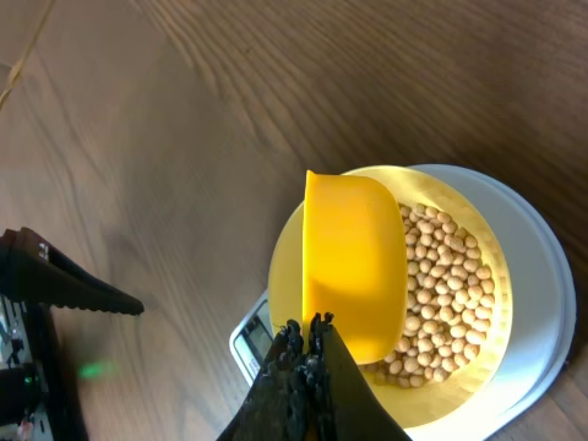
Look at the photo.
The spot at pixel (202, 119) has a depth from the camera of 41 cm.
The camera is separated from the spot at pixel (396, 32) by 29 cm.
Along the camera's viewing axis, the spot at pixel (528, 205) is 20 cm out.
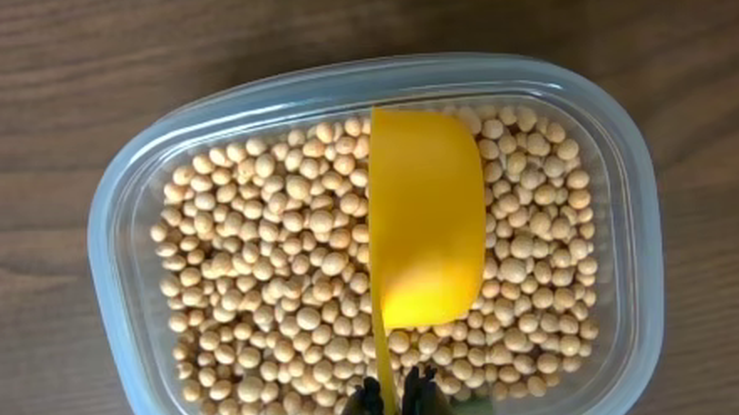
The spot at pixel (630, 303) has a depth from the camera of 15 cm.
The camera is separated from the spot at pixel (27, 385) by 24 cm.
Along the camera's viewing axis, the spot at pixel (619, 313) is 16 cm out.
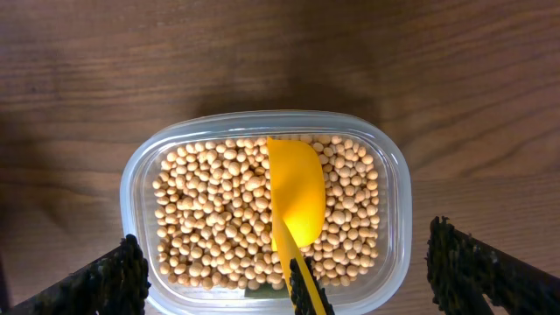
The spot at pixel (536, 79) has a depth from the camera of 21 cm.
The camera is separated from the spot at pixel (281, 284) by 17 cm.
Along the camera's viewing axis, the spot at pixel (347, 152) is 17 cm out.
